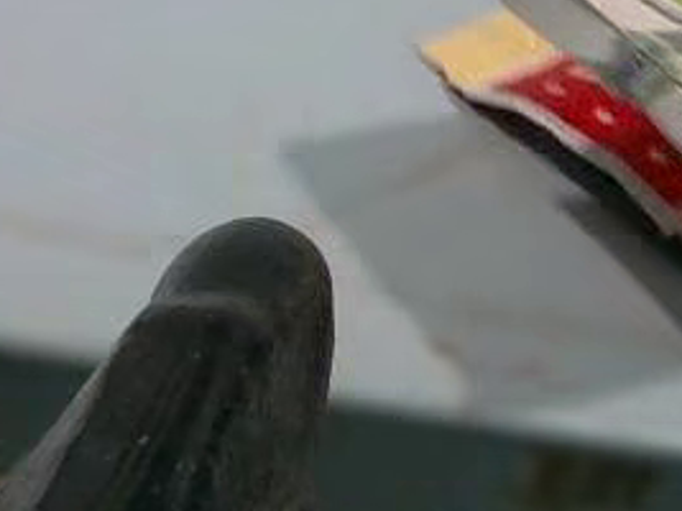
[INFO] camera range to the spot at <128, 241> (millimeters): 240
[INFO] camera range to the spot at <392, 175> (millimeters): 288
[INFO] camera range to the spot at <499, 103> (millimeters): 320
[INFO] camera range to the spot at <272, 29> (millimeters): 341
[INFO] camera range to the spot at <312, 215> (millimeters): 264
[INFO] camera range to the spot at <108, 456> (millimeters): 66
